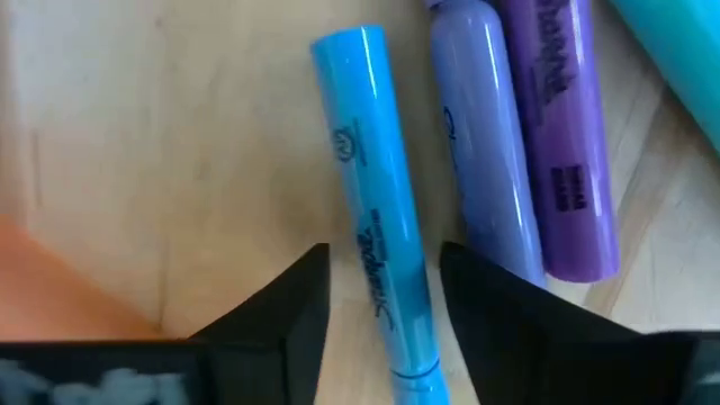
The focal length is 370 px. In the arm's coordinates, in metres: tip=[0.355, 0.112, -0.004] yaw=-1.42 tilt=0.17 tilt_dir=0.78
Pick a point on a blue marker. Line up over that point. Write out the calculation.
Blue marker: pixel (378, 248)
Where the gripper would land: (393, 262)
Error right in the image: about -0.004 m
Error up in the image: about 0.011 m
Image right, in the arm's axes = (cos(yaw), sin(yaw)) = (cos(-1.42), sin(-1.42)) = (0.150, -0.989)
Image up, in the arm's axes = (-sin(yaw), cos(yaw)) = (0.989, 0.150)
Move = error right * image right + error up * image up = -0.004 * (0.150, -0.989) + 0.011 * (0.989, 0.150) = (0.010, 0.006) m
Target = tip + move = (0.355, 0.112) + (0.010, 0.006) = (0.365, 0.118) m
Distance to move = sqrt(0.010^2 + 0.006^2) = 0.012 m
Lined up before the move (within 0.02 m)? 0.012 < 0.02, so yes
